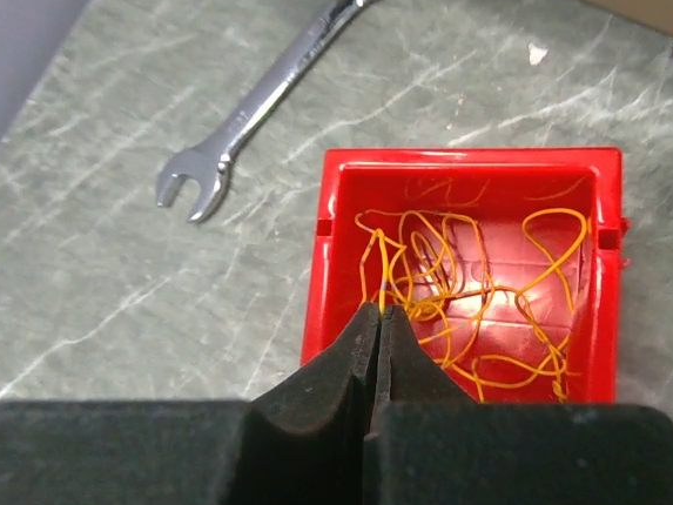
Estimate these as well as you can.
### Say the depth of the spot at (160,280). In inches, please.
Around 13.6 in.

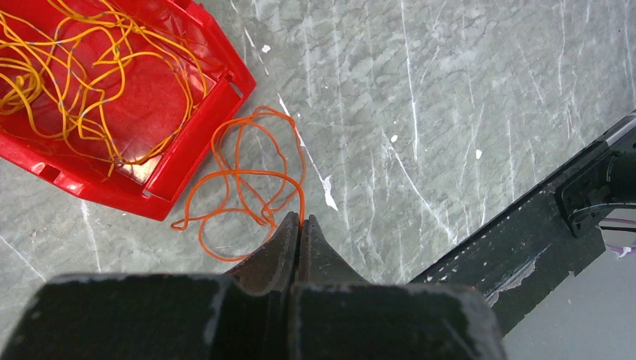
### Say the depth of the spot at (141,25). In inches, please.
Around 8.7 in.

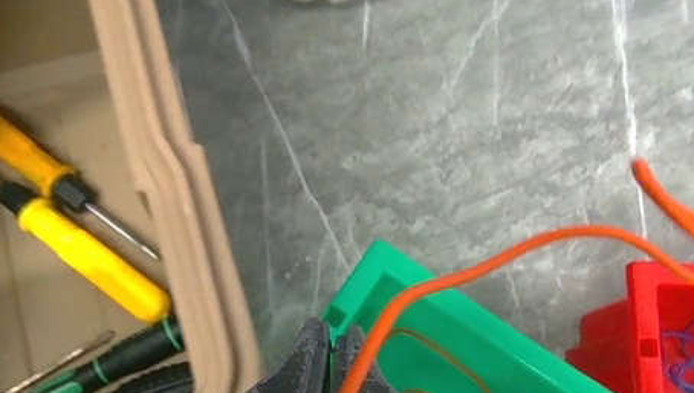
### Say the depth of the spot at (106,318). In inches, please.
Around 12.2 in.

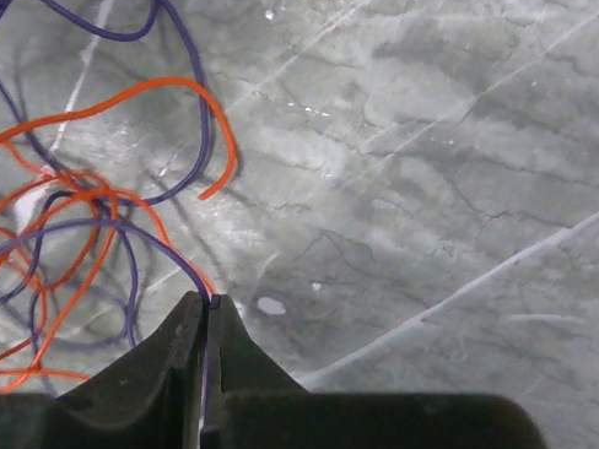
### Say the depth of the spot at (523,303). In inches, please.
Around 5.8 in.

